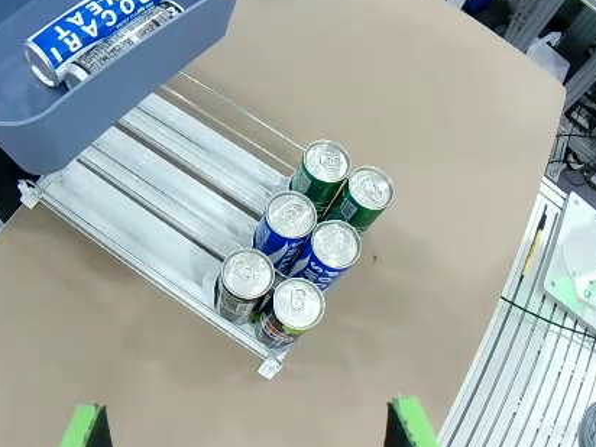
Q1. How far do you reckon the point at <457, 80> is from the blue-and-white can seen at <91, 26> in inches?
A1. ~25 inches

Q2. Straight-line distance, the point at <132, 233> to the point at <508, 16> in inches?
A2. ~92 inches

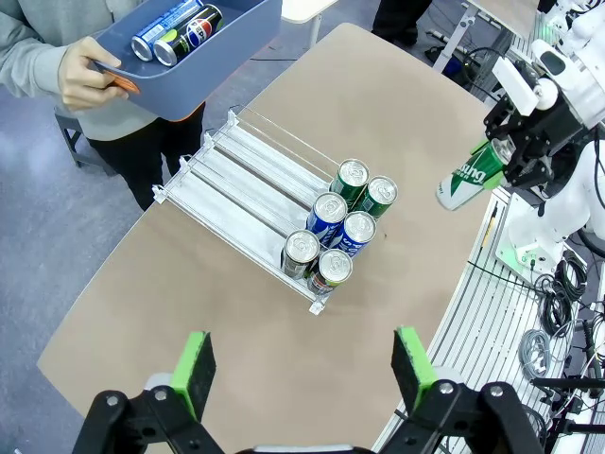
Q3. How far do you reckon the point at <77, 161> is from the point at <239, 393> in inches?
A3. ~62 inches

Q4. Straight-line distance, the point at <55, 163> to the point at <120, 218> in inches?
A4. ~24 inches

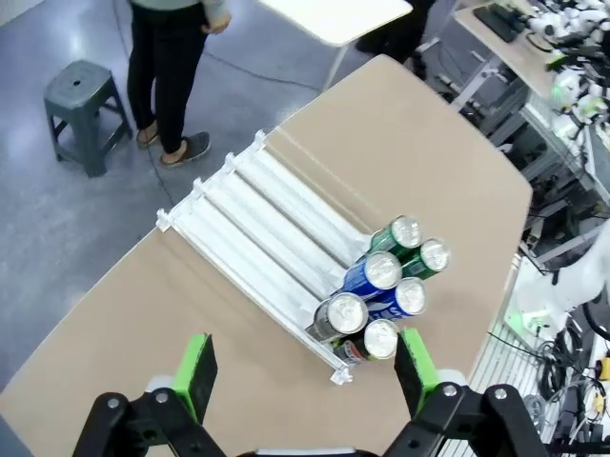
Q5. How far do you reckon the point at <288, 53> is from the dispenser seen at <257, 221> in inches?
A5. ~77 inches

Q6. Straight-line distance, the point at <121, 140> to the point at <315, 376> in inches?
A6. ~60 inches

